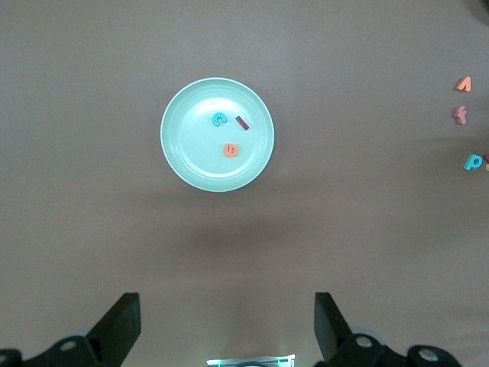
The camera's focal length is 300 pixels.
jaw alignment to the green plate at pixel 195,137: 81 millimetres left and 118 millimetres up
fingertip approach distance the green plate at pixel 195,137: 377 millimetres
